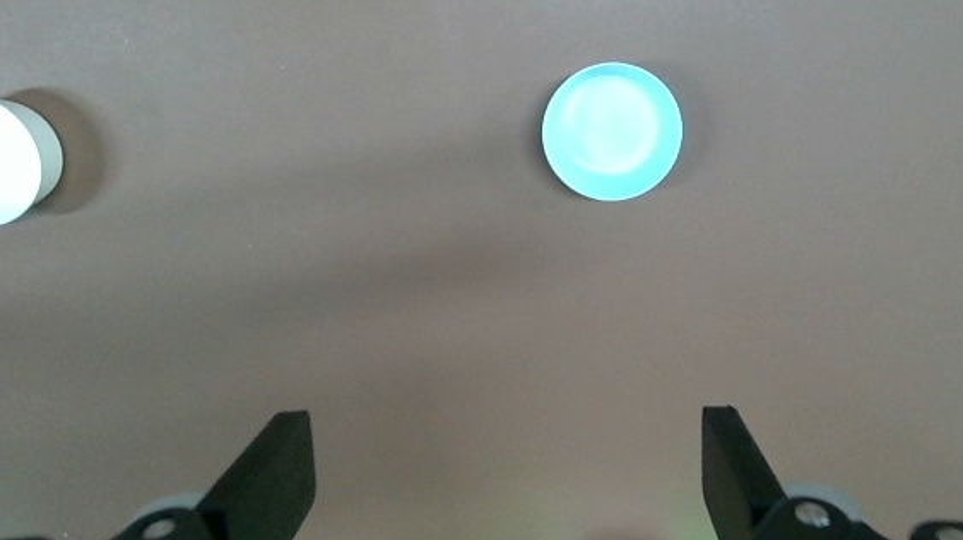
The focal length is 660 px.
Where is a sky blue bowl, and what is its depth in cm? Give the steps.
Pixel: (613, 129)
Endpoints: (543, 131), (681, 131)
Apparent size = 681 - 543 = 138 px
True size ~ 12.2 cm
Distance = focal length * true size / apparent size = 660 * 12.2 / 138 = 58.3 cm
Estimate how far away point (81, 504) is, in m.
0.700
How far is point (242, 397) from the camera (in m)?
0.672
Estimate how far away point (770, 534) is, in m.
0.101
